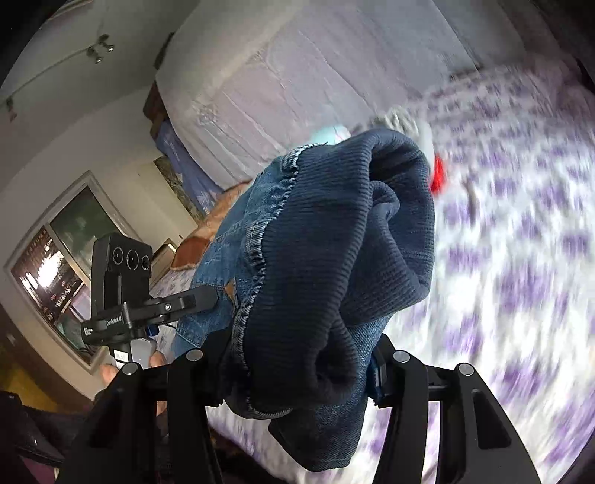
Q1. Q: distance between the spot at (x=121, y=252) and the spot at (x=421, y=170)?
(A) 49.7 cm (B) 12.3 cm (C) 24.7 cm
A1. C

Q2. Measure the spot at (x=162, y=242) to the spot at (x=172, y=300), straight line.
(A) 326.6 cm (B) 182.0 cm
A2. B

Q3. i need the depth for the spot at (x=421, y=170)
(A) 4.6 cm (B) 16.4 cm (C) 10.7 cm (D) 7.0 cm
A3. C

Q4. what is distance of the spot at (x=162, y=242) to the camera
(A) 164.9 cm (B) 89.8 cm
A4. A

Q5. Of the spot at (x=172, y=300) and the spot at (x=185, y=115), which one is farther from the camera?
(A) the spot at (x=185, y=115) (B) the spot at (x=172, y=300)
A5. A

Q6. Depth reading at the spot at (x=121, y=252)?
(A) 16.9 cm (B) 9.2 cm (C) 5.0 cm (D) 31.1 cm
A6. A

Q7. What's the depth to the spot at (x=126, y=225)?
(A) 144.1 cm (B) 256.4 cm
A7. A

Q8. How far off is the spot at (x=259, y=71) from the spot at (x=126, y=225)?
(A) 150.1 cm (B) 48.9 cm (C) 103.2 cm (D) 71.0 cm
A8. A

